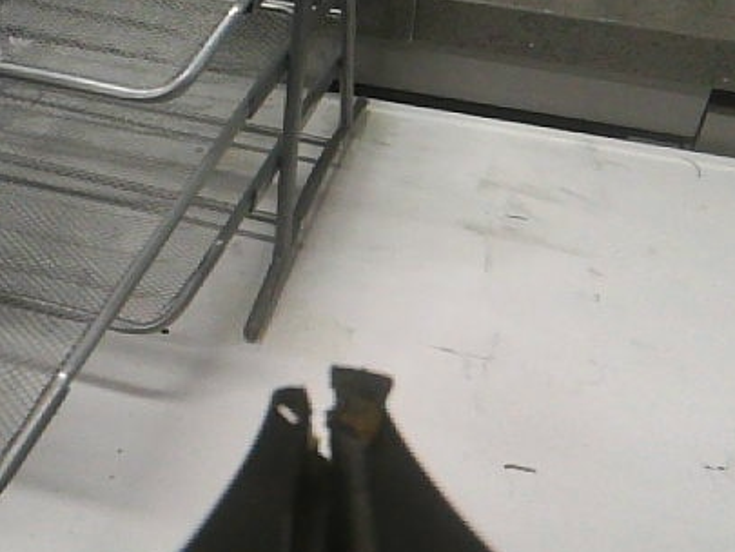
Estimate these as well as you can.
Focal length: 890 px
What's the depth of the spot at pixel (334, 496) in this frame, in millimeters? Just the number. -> 93
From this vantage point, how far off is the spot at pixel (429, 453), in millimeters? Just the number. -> 443
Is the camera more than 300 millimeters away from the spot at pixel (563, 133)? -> yes
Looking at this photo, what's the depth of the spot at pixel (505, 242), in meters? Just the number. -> 0.581
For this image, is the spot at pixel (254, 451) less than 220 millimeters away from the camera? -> yes
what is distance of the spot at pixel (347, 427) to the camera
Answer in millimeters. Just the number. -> 100
